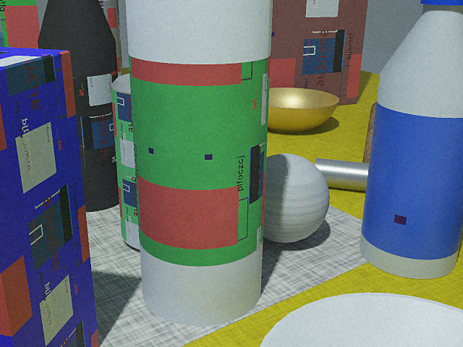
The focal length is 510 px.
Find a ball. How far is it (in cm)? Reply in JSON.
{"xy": [293, 198], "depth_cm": 35.1}
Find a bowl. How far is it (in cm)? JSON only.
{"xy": [299, 116], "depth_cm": 62.1}
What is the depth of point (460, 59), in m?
0.30
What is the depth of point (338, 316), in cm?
27.6
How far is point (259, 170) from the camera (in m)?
0.28
